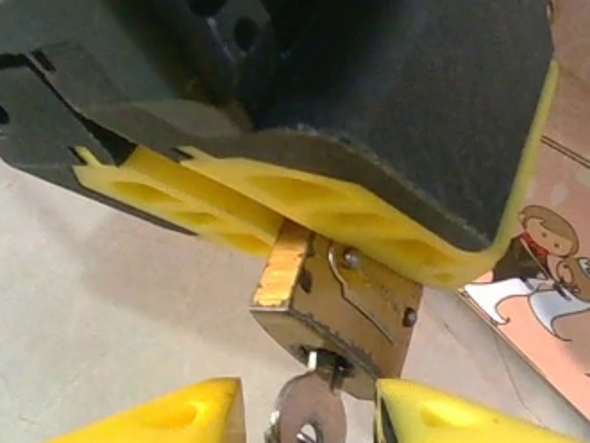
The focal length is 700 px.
Treating the image as a 2D array with row 0 at the bottom, is the padlock in a lower-numbered row than the seated key seen at (308, 404)? Return JSON. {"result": "no"}
If the photo were rotated 90 degrees clockwise, which would be further right: the seated key seen at (308, 404) or the padlock? Return JSON. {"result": "the padlock"}
